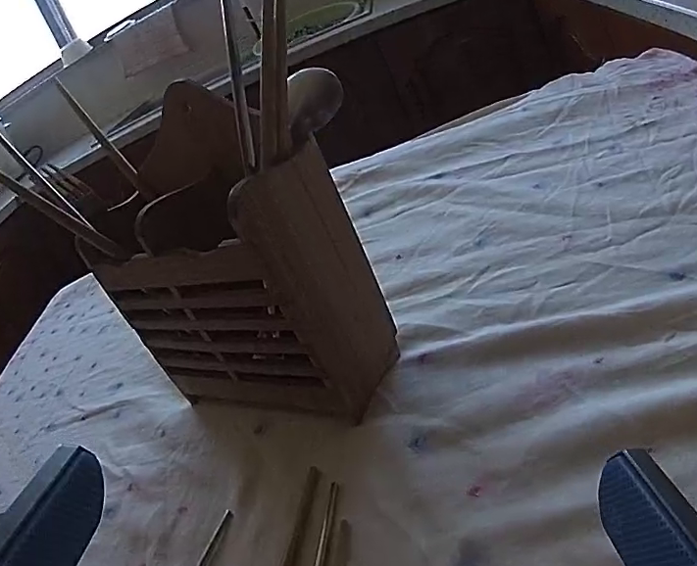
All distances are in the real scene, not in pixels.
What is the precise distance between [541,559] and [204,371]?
22.6 cm

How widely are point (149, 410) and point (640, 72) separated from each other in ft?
1.729

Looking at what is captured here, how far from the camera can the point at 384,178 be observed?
556 mm

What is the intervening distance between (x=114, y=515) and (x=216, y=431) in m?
0.082

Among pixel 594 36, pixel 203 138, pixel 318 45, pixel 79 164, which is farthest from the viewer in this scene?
pixel 79 164

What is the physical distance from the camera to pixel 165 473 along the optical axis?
1.098 feet

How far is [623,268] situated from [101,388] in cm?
39.4

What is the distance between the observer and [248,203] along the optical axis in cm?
25.5

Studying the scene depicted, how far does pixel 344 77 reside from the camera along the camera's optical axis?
1.312 m

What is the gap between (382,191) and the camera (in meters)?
0.534

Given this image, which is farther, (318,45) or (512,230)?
(318,45)

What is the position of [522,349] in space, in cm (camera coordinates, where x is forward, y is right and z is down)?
(29.9, 8.9, 3.4)

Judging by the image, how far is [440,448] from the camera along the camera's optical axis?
271 mm

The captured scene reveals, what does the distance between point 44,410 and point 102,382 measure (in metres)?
0.066

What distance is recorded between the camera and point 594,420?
24.3cm

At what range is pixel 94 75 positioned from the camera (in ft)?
6.117

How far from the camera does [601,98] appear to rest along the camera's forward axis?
505 millimetres

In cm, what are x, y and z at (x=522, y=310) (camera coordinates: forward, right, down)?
(32.6, 9.6, 1.6)

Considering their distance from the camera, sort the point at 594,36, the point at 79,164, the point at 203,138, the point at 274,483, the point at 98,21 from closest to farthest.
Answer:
the point at 274,483
the point at 203,138
the point at 594,36
the point at 79,164
the point at 98,21

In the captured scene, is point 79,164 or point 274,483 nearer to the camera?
point 274,483

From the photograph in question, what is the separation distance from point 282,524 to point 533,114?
0.431m

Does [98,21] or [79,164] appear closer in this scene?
[79,164]

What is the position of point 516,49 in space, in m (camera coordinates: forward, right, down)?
(1.246, 0.376, -0.522)
